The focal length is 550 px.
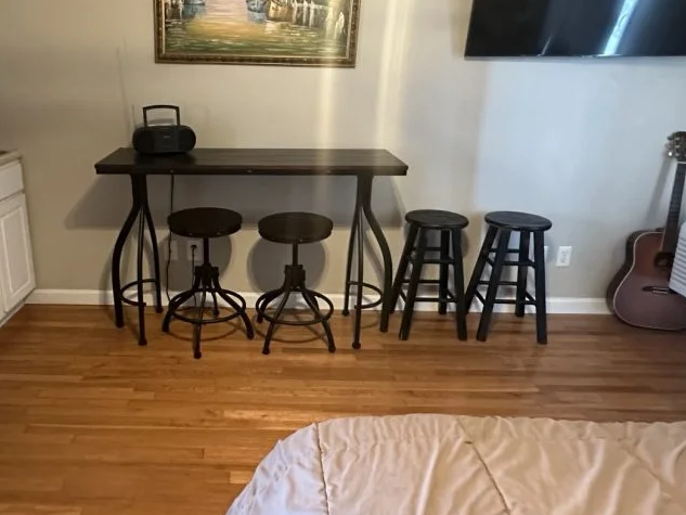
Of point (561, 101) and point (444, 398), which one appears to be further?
point (561, 101)

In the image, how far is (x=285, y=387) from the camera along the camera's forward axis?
7.95 feet

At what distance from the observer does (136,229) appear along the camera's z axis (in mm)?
2909

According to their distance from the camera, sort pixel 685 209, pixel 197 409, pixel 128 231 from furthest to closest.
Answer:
pixel 685 209
pixel 128 231
pixel 197 409

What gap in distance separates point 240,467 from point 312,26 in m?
2.04

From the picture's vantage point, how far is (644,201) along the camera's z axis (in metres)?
3.28

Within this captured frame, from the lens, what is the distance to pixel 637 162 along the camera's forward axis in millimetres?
3189

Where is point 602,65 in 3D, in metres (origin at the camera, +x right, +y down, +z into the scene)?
(1.25, -0.97, 2.97)

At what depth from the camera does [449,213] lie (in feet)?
9.63

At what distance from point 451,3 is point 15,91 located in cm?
225

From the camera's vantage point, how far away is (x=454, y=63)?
9.43 ft

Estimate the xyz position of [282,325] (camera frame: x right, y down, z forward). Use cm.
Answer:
(-35, 36, 296)

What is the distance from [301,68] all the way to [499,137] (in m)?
1.09

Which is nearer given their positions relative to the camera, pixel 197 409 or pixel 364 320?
pixel 197 409

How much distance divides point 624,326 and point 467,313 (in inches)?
32.6

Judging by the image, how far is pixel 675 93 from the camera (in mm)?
3079

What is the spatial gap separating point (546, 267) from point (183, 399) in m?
2.15

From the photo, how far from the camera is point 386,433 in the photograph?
3.85 feet

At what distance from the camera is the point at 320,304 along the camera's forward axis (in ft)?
10.6

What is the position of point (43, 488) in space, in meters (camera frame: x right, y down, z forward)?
(-1.00, 0.77, 1.73)

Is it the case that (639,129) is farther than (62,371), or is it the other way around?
(639,129)

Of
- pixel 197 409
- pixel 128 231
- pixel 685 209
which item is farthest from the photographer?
pixel 685 209

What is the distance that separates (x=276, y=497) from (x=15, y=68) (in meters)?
2.55
